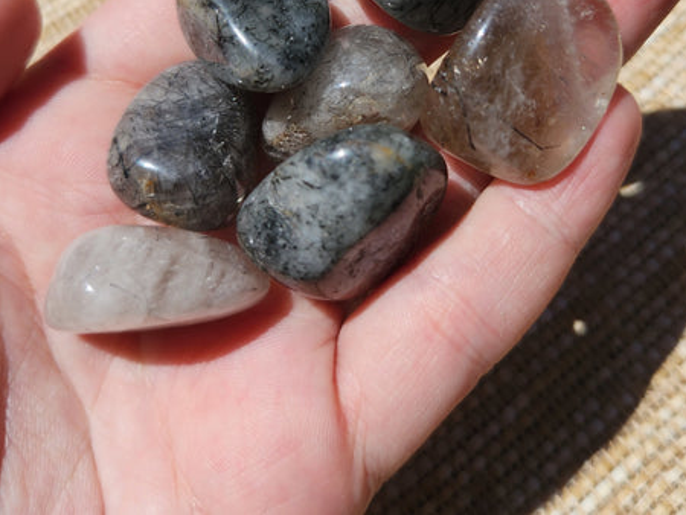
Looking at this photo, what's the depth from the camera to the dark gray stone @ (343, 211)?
around 170 millimetres
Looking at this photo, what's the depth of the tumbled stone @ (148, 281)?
around 172 millimetres
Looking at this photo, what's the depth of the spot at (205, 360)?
around 176 millimetres
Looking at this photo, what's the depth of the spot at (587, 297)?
around 210 millimetres
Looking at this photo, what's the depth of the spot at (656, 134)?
around 222 millimetres
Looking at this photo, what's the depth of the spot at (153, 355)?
around 178 millimetres
